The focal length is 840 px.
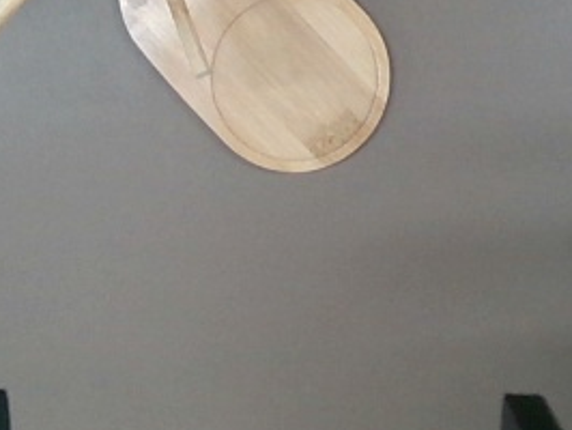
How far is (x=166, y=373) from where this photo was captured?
643 mm

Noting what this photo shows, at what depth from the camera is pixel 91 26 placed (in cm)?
60.0

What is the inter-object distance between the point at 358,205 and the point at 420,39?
5.12 inches

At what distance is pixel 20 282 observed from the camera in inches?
24.92

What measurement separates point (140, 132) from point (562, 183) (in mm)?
314

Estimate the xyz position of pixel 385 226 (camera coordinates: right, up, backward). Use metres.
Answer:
(0.074, -0.008, -0.622)

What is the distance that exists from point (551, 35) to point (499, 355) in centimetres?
24.3

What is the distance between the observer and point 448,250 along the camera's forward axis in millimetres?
624

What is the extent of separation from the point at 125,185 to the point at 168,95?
74 millimetres

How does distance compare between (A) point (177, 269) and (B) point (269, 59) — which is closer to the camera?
(B) point (269, 59)

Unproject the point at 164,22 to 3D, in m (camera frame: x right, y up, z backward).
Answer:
(-0.087, 0.138, -0.588)

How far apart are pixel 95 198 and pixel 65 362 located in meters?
0.126

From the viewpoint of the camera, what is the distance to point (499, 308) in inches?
24.86

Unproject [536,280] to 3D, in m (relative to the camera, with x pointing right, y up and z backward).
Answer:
(0.188, -0.048, -0.628)

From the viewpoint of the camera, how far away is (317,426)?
649 mm

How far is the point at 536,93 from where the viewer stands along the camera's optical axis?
23.77 inches

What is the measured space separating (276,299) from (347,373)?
0.077 meters

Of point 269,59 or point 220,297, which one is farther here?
point 220,297

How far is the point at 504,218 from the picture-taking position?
0.620 meters

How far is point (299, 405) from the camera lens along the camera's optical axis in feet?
2.120
